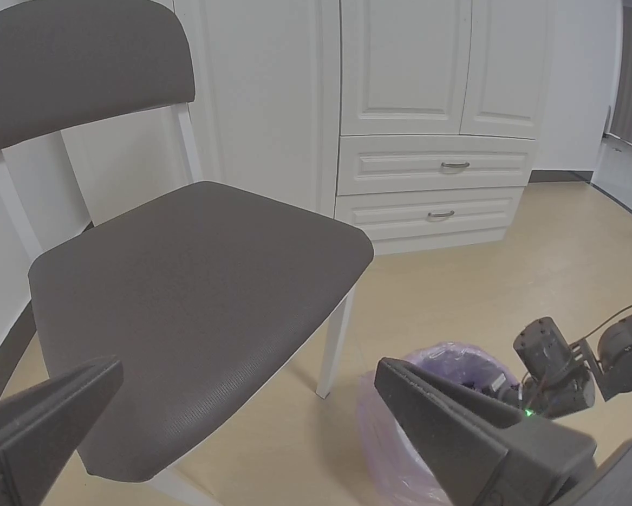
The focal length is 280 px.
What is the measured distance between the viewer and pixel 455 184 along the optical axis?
0.915m

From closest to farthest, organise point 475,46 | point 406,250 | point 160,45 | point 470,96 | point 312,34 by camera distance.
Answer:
point 160,45, point 312,34, point 475,46, point 470,96, point 406,250

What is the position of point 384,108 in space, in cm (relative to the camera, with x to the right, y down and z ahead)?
(20.1, -38.6, 72.0)

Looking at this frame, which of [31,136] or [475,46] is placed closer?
[31,136]

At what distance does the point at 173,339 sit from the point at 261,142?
60.9cm

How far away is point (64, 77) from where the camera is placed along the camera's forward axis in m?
0.234

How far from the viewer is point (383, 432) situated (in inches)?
15.72

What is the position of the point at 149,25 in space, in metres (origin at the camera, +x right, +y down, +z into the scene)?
(-0.251, -0.372, 0.311)

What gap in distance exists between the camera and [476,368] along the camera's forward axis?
0.455 metres

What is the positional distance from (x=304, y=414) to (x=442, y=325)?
1.530 ft

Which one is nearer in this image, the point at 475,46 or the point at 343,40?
the point at 343,40

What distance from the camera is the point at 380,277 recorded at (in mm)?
969

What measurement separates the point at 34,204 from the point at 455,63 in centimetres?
138.7

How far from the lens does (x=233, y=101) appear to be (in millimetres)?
620

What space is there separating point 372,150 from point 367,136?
0.047 meters

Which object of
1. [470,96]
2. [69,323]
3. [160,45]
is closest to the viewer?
[69,323]

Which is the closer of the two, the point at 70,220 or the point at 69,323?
the point at 69,323

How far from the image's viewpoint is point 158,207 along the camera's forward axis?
409 millimetres

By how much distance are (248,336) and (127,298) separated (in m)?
0.140

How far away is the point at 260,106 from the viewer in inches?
25.37

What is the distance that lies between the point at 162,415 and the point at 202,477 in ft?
1.438

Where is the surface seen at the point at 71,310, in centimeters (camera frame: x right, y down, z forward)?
(-25.5, 7.0, 22.6)

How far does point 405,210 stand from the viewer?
948mm
